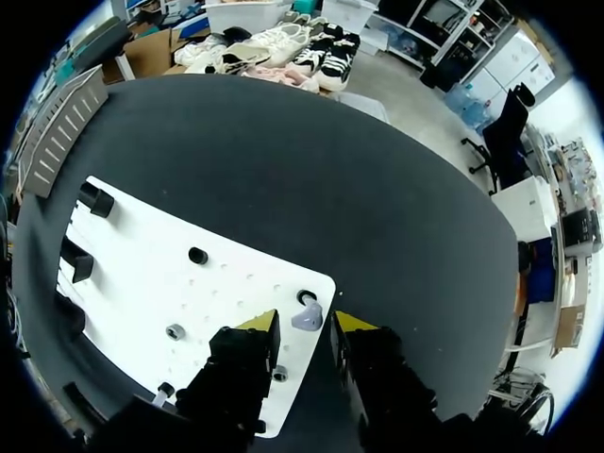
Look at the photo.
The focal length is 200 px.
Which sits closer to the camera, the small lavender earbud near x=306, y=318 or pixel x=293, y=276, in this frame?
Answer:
The small lavender earbud near x=306, y=318.
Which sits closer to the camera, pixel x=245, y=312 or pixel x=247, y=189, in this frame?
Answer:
Pixel x=245, y=312.
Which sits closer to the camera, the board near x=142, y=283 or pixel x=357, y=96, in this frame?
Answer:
The board near x=142, y=283.
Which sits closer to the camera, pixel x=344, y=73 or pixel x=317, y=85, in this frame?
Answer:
Pixel x=317, y=85.
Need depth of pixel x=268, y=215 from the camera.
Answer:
Roughly 15.2 centimeters.
